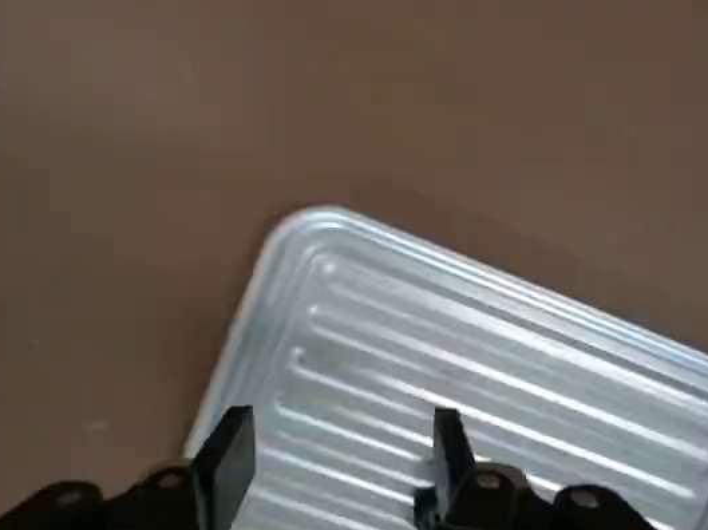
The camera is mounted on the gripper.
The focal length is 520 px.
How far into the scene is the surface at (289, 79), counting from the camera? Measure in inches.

8.8 in.

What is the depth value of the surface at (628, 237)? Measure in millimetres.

231 mm.

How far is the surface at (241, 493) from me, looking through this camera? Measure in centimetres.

13.5 cm.

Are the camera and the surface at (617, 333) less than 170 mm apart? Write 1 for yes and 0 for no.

0

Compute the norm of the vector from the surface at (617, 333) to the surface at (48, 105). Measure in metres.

0.267 m.

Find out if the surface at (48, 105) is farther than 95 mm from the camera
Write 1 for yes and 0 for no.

1

